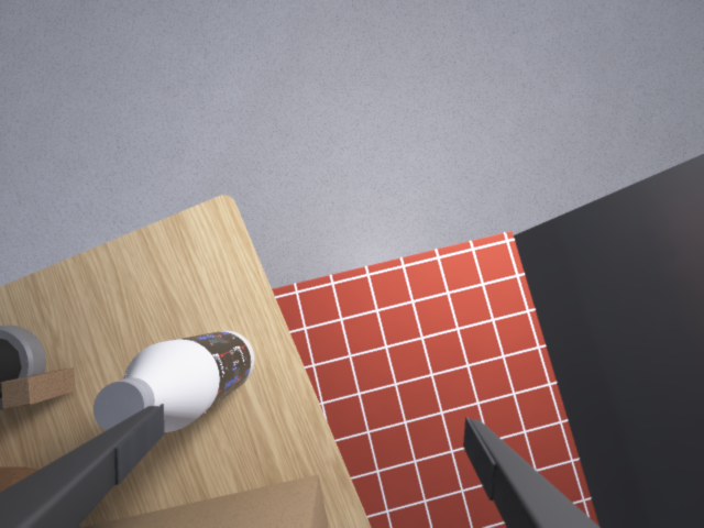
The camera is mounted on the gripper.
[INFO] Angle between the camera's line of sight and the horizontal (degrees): 83°
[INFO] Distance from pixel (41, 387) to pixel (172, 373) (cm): 21.6 centimetres
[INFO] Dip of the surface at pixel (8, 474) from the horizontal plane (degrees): 89°
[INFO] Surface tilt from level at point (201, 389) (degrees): 63°
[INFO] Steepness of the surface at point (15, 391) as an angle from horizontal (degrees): 0°
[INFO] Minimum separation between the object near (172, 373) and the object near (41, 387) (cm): 13.1 centimetres
